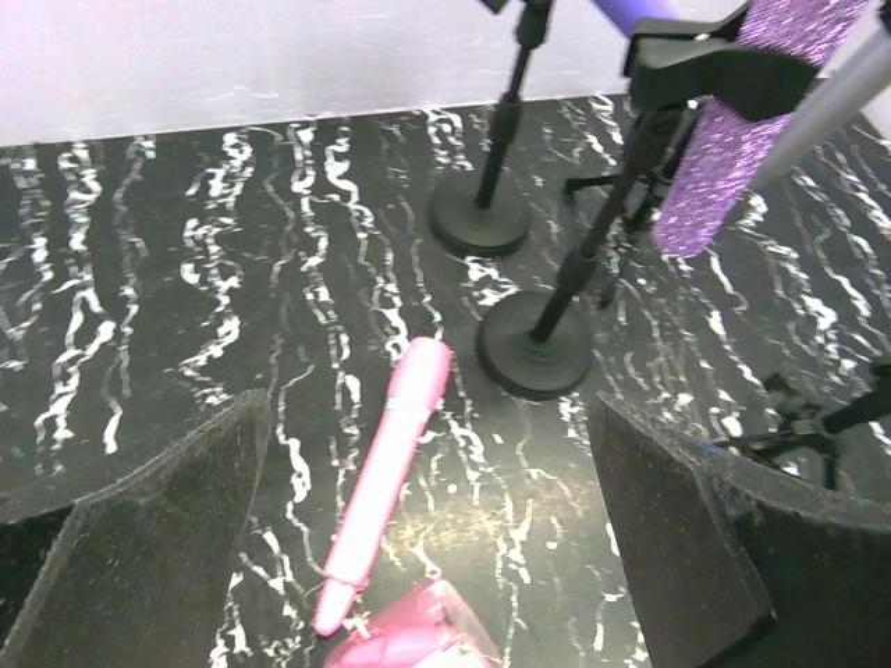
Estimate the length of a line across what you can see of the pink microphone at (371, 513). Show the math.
Physical span ≈ 23.0 cm
Endpoints: (330, 633), (432, 340)
Span in pixels = √((432 − 330)² + (633 − 340)²) = 310 px
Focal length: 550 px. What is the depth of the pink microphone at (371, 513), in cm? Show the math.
Depth = focal length × physical span ÷ span in pixels = 550 × 23.0 ÷ 310 = 40.8 cm
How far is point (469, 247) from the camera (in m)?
0.551
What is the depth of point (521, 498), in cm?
44.8
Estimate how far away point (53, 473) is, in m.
0.418
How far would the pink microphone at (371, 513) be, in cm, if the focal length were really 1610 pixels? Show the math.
Depth = focal length × physical span ÷ span in pixels = 1610 × 23.0 ÷ 310 = 119.5 cm
